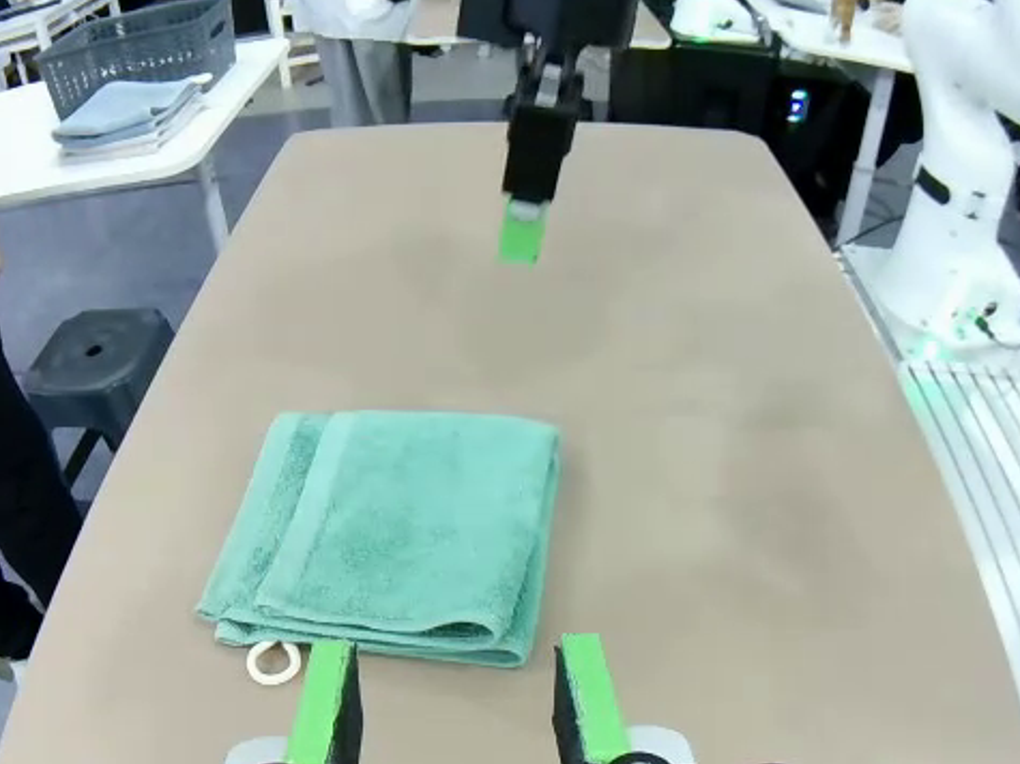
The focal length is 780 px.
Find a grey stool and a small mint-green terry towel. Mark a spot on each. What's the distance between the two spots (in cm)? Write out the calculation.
Grey stool: pixel (89, 376), depth ≈ 134.0 cm
Small mint-green terry towel: pixel (389, 531), depth ≈ 47.6 cm
Difference across the image ≈ 67.9 cm
Depth difference = 134.0 - 47.6 = 86.4 cm
Distance = √(difference across the image² + depth difference²) = √(67.9² + 86.4²) = 109.9 cm
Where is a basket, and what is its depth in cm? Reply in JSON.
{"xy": [185, 37], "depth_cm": 102.5}
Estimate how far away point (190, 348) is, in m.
0.620
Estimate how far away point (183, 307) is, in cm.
220.7
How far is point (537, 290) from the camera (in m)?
0.644
